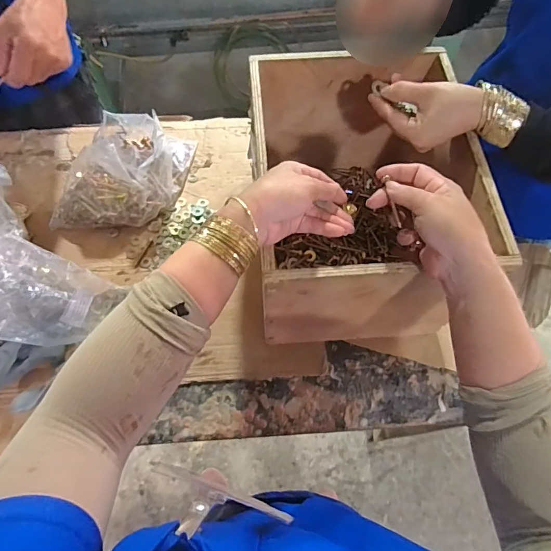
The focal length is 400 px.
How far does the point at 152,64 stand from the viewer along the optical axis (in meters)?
1.965

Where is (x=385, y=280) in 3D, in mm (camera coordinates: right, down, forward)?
(112, 6, 412)

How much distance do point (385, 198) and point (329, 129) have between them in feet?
0.990

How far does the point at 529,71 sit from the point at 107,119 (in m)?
0.668

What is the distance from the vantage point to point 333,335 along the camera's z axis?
582 mm

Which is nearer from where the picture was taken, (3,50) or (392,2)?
(392,2)

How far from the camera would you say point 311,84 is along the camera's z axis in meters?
0.568

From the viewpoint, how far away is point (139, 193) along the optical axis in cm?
68.2

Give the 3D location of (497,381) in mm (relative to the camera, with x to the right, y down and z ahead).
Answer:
(173, 83, 315)

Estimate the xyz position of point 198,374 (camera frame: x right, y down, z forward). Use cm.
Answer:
(-11.2, 14.4, 58.9)

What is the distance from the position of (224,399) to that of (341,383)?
17.1 cm

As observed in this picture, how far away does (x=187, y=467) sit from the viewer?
1.272 meters

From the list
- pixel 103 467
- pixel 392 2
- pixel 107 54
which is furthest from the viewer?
pixel 107 54

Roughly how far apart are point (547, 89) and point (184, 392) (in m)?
0.629

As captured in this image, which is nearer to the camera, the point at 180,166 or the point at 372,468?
the point at 180,166

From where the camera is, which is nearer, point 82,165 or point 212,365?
point 212,365

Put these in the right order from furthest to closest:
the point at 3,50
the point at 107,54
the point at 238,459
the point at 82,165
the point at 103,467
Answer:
the point at 107,54 → the point at 238,459 → the point at 82,165 → the point at 3,50 → the point at 103,467

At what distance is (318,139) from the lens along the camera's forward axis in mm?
669

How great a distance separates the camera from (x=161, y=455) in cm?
128.9

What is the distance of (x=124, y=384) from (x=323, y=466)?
1.154 meters

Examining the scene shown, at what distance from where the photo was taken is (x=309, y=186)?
0.365 metres

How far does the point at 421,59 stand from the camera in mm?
549

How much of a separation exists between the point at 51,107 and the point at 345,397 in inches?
31.85
